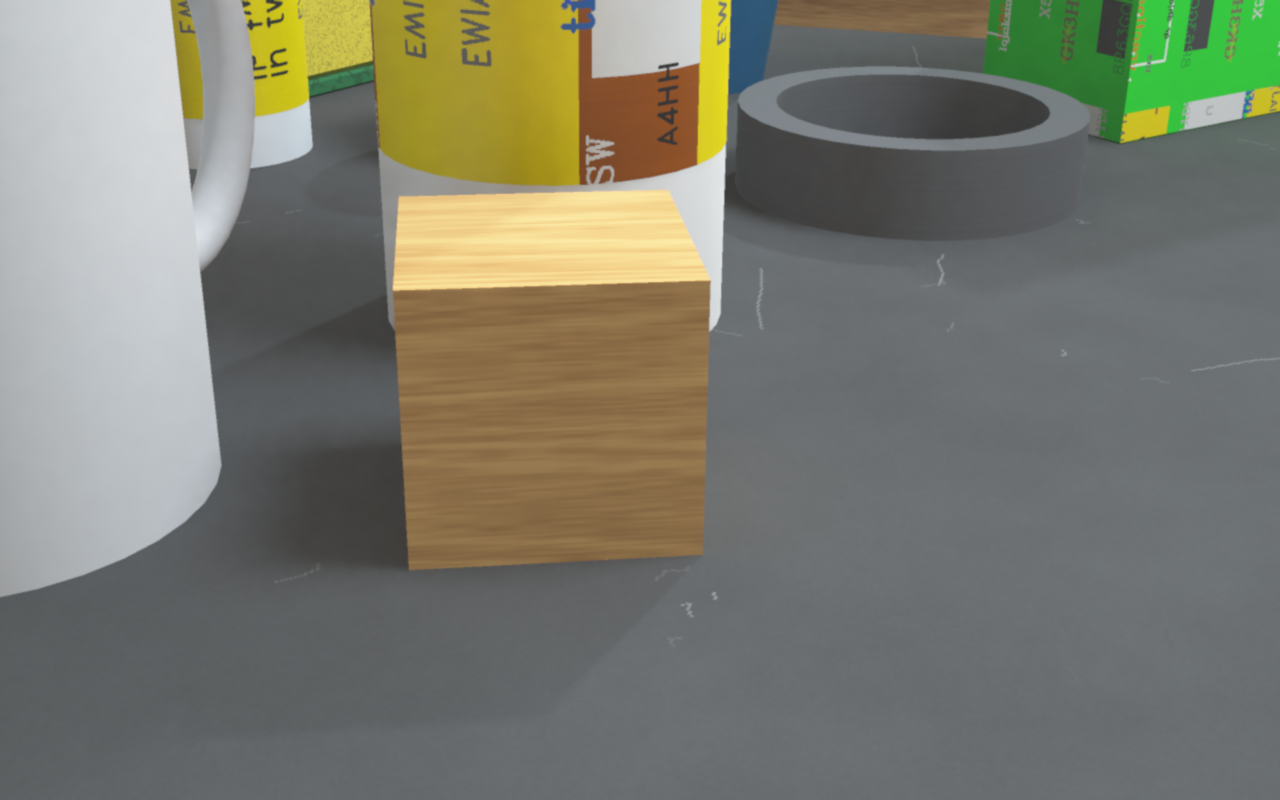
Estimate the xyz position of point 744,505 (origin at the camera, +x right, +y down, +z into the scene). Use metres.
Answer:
(0.018, 0.018, 0.277)

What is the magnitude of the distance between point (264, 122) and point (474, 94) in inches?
6.90

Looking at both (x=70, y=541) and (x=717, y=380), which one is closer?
(x=70, y=541)

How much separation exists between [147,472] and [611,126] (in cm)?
11.3

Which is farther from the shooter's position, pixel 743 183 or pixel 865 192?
pixel 743 183

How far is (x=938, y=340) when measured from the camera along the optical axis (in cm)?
34.8

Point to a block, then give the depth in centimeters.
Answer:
(550, 378), 24.5 centimeters

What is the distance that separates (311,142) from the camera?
488 millimetres

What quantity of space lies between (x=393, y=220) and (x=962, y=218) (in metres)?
0.154

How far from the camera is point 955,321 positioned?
359 mm

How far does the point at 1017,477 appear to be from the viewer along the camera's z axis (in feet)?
0.944

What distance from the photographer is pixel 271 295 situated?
0.370m

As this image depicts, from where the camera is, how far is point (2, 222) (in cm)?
22.7

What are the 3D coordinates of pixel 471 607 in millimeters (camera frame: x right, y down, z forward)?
(-26, 32, 245)

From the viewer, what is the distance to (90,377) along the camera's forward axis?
0.244 meters

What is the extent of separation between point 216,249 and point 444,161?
0.049 meters

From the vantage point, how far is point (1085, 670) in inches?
9.10
